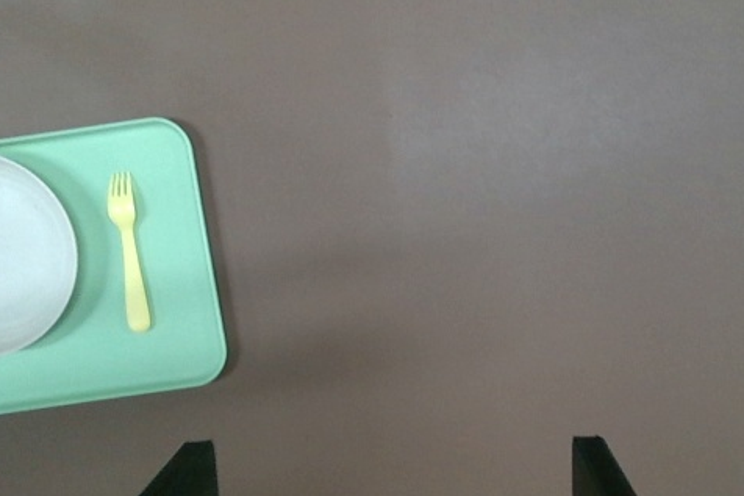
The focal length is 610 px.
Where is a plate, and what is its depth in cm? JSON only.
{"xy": [13, 243], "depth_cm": 58.6}
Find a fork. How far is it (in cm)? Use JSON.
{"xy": [121, 188], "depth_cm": 58.3}
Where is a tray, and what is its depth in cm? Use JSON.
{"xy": [89, 360], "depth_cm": 59.8}
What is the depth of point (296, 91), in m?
0.584
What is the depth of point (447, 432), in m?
0.612
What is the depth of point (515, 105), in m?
0.587
